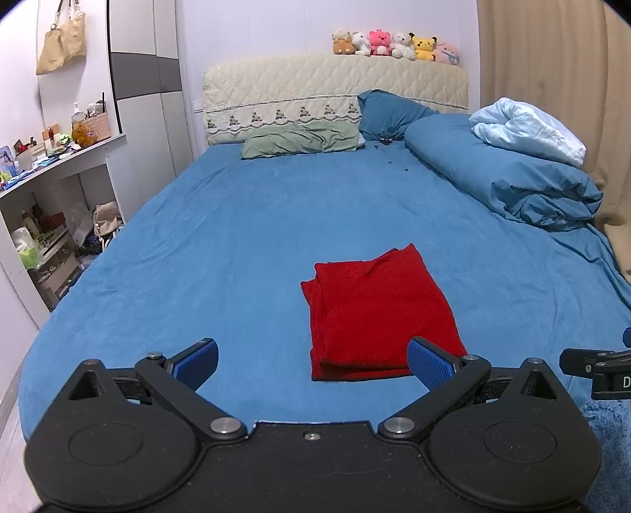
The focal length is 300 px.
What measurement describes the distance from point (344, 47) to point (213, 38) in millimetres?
913

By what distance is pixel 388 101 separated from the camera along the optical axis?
5.156 ft

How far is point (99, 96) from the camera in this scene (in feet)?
2.712

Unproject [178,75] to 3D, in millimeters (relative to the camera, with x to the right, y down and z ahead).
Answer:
(-915, -1355, 1537)

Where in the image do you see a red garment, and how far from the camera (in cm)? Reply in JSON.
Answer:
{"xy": [375, 316], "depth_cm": 47.2}

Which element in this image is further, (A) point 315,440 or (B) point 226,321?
(B) point 226,321

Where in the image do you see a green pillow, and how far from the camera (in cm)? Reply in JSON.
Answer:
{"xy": [304, 140], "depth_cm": 145.4}

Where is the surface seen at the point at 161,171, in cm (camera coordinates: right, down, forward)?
(-82.3, -55.9, 140.7)

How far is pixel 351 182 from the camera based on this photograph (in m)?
1.035

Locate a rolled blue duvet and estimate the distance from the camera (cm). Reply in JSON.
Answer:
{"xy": [513, 174], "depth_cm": 69.3}

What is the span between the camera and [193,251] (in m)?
0.685

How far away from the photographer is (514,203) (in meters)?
0.726

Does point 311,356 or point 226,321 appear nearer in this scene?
point 311,356

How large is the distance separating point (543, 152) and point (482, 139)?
0.888 feet

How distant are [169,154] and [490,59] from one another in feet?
6.445

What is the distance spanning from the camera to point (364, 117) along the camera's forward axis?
1.677 m

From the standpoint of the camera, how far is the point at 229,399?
1.171 feet

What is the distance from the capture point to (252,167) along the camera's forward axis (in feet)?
4.265

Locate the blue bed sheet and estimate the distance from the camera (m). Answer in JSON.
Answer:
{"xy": [237, 245], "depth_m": 0.695}

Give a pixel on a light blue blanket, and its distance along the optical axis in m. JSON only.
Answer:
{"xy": [529, 128], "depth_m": 0.672}

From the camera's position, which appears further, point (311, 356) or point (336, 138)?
point (336, 138)
